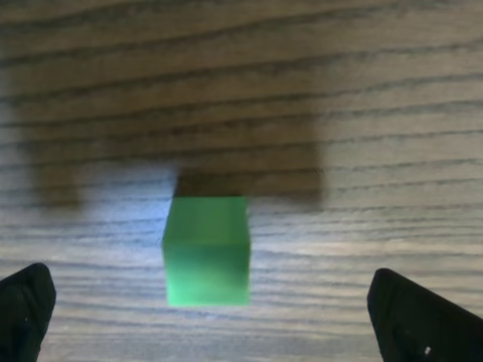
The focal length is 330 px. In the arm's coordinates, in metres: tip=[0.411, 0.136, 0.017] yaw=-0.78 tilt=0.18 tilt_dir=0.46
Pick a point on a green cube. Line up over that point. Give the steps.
Green cube: at (207, 251)
Where the gripper would land: (212, 275)
Gap right in the image: about -0.001 m
Gap up in the image: about 0.008 m
Image right, in the arm's axes = (cos(yaw), sin(yaw)) = (cos(-0.78), sin(-0.78)) = (0.711, -0.703)
Image up, in the arm's axes = (-sin(yaw), cos(yaw)) = (0.703, 0.711)
Move = gap right * image right + gap up * image up = -0.001 * (0.711, -0.703) + 0.008 * (0.703, 0.711) = (0.005, 0.006) m
New position = tip + move = (0.411, 0.136) + (0.005, 0.006) = (0.416, 0.142) m
Distance to move = sqrt(0.005^2 + 0.006^2) = 0.008 m
Lined up before moving (within 0.02 m)? 0.008 < 0.02, so yes
